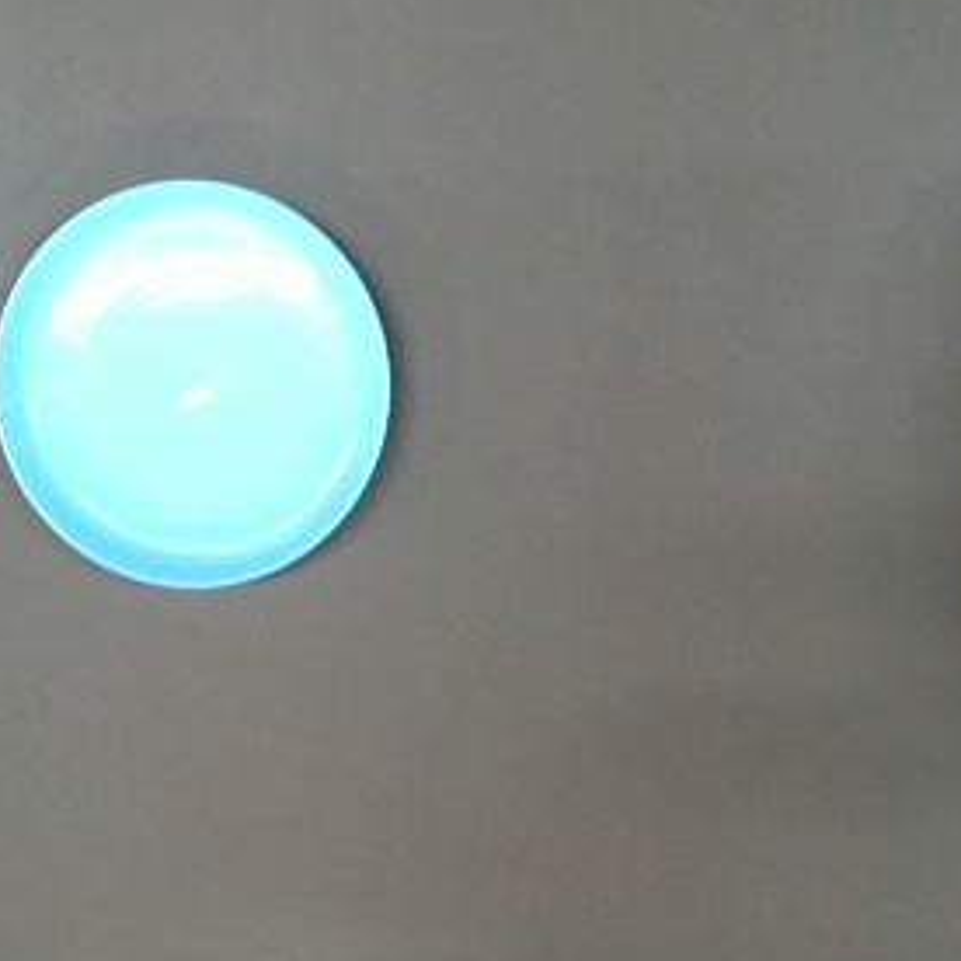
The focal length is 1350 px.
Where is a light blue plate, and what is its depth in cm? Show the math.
Location: (189, 356)
Edges: (191, 182), (191, 586)
Size in pixels = 586 - 182 = 404 px
True size ≈ 18.5 cm
Distance = focal length · true size / size in pixels = 1350 · 18.5 / 404 = 61.8 cm
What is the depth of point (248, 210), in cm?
61.0
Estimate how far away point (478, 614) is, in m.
0.65
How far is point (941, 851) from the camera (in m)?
0.65
